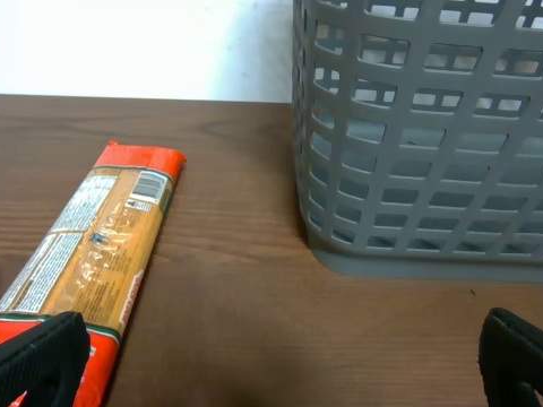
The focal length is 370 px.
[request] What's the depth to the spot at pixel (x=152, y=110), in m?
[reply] ~0.546 m
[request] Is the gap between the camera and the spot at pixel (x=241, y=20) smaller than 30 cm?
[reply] no
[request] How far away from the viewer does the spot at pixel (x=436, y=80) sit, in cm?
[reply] ~18.5 cm
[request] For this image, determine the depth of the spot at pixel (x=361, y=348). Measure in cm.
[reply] ~26.2 cm
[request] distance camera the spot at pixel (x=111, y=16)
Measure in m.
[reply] ~0.505 m
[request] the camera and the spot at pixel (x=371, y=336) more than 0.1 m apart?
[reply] yes
